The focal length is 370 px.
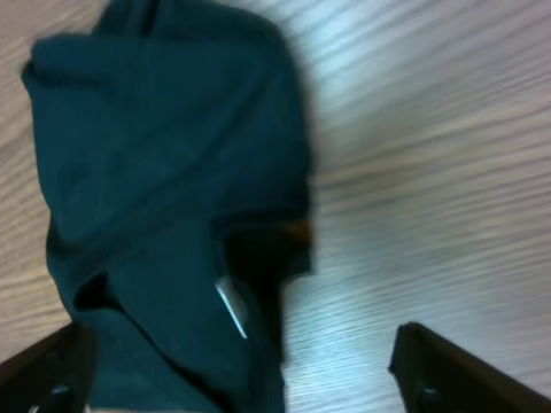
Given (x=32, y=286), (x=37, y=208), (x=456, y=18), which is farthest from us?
(x=32, y=286)

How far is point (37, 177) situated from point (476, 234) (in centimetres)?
29.9

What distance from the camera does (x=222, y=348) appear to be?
0.246 metres

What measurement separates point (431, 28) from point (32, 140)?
0.874 feet

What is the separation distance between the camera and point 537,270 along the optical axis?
22.6cm

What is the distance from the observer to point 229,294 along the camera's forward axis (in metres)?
0.238

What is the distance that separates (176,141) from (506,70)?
0.183m

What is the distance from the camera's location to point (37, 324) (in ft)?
0.988

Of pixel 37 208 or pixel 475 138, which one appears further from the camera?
pixel 37 208

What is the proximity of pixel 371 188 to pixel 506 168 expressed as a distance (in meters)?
0.072

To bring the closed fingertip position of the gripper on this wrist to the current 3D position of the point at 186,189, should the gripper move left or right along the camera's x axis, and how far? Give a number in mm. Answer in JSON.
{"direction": "left", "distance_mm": 47}

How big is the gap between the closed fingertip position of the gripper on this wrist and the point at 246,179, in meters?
0.141

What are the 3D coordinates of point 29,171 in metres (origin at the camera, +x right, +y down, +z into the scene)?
(-0.184, -0.026, 0.262)

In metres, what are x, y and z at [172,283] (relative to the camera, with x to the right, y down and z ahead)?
(-0.067, 0.051, 0.239)

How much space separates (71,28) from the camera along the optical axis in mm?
228

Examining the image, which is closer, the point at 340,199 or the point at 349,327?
the point at 340,199

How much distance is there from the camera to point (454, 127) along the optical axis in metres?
0.212

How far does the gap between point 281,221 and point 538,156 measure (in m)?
0.144

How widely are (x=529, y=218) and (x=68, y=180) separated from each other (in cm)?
27.9

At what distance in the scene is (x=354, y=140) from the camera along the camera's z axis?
222 millimetres

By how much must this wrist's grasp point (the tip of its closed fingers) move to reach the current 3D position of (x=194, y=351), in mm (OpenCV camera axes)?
(-46, 63, 152)

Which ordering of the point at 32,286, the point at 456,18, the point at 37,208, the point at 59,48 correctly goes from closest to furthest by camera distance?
the point at 456,18
the point at 59,48
the point at 37,208
the point at 32,286

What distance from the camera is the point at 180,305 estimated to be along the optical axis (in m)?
0.241

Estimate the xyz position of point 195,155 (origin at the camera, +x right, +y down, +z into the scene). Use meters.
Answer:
(-0.048, -0.031, 0.221)

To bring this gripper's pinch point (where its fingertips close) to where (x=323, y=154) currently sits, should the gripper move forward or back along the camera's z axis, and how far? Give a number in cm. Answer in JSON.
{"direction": "forward", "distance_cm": 13.2}

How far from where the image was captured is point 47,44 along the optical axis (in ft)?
0.726

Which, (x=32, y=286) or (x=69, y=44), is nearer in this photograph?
(x=69, y=44)
